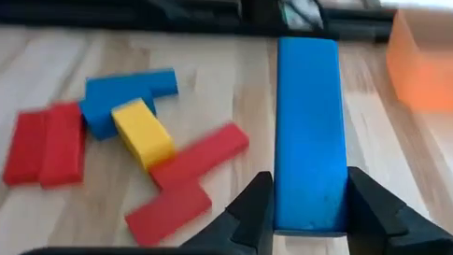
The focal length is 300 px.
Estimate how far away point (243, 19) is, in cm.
41.5
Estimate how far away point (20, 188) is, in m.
0.25
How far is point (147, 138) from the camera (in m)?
0.26
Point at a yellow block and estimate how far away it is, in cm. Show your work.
Location: (145, 135)
Endpoints: (126, 143), (158, 121)
Span in the image = √((158 - 126)² + (143 - 121)²) = 39 px
Actual span ≈ 3.2 cm
Depth = focal length · actual span / span in the image = 300 · 3.2 / 39 = 24.6 cm
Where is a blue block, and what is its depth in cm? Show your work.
Location: (311, 163)
Endpoints: (276, 136), (344, 136)
Span in the image = 344 - 276 = 68 px
Actual span ≈ 2.4 cm
Depth = focal length · actual span / span in the image = 300 · 2.4 / 68 = 10.6 cm
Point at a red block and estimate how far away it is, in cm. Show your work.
Location: (155, 220)
Endpoints: (158, 196), (178, 228)
Span in the image = √((178 - 158)² + (228 - 196)²) = 38 px
Actual span ≈ 3.0 cm
Depth = focal length · actual span / span in the image = 300 · 3.0 / 38 = 23.7 cm
